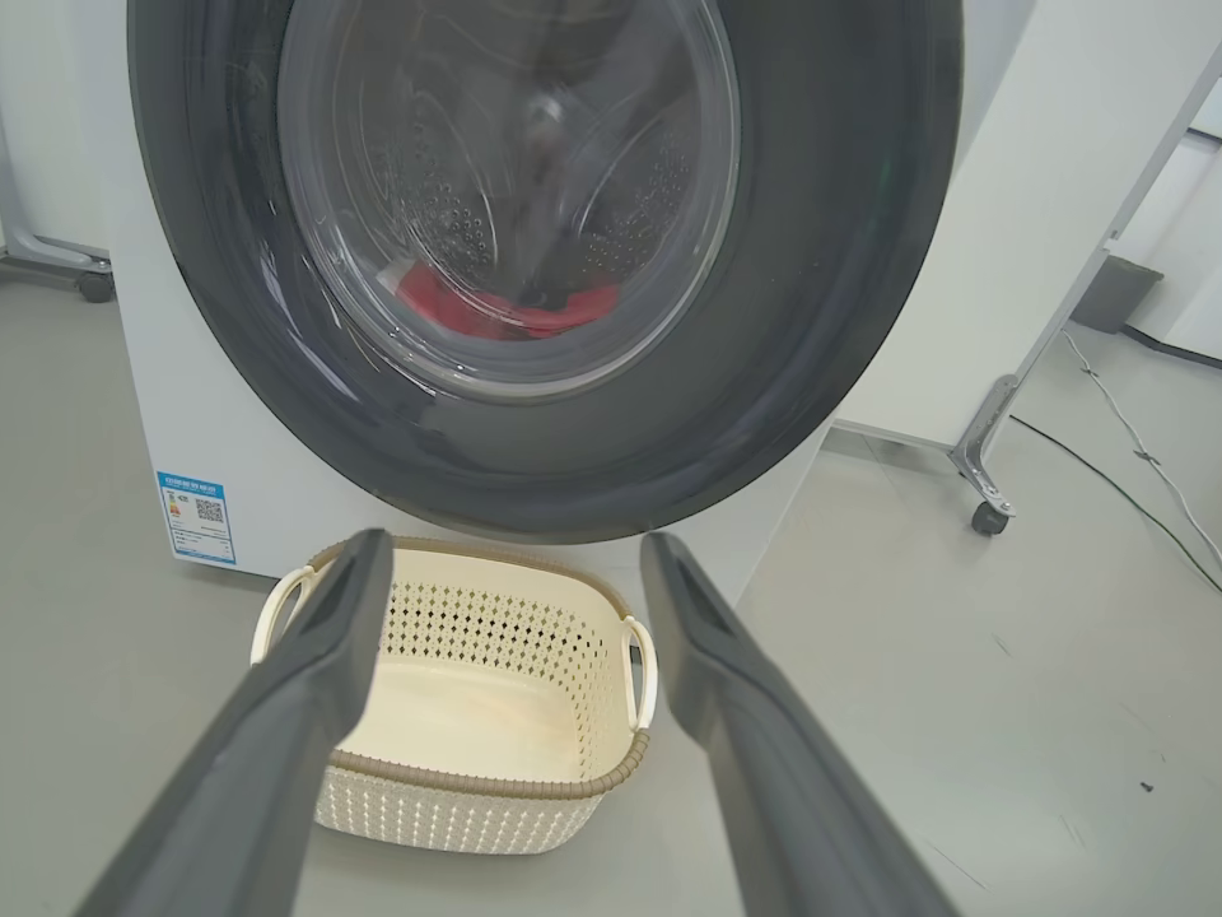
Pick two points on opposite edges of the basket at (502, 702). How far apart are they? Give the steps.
Real size ≈ 24.6 cm
Endpoints: (459, 851), (543, 562)
Size in the image = √((543 − 459)² + (851 − 562)²) = 301 px
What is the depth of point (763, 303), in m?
0.409
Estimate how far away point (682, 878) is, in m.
0.522
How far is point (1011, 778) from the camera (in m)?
0.669
